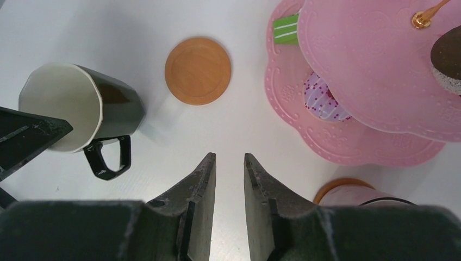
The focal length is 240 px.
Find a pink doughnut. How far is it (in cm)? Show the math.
Location: (324, 107)
Opposite edges: (306, 82), (335, 121)
Size in the image = √((335 - 306)² + (121 - 82)²) = 49 px
Real size ≈ 5.6 cm
Depth = focal length · real size / size in the image = 240 · 5.6 / 49 = 27.4 cm
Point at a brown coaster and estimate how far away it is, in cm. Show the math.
Location: (197, 67)
Opposite edges: (197, 37), (197, 104)
Size in the image = 104 - 37 = 67 px
Real size ≈ 8.9 cm
Depth = focal length · real size / size in the image = 240 · 8.9 / 67 = 31.9 cm
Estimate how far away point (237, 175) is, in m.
0.307
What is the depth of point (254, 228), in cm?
8.4
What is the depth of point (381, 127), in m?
0.177
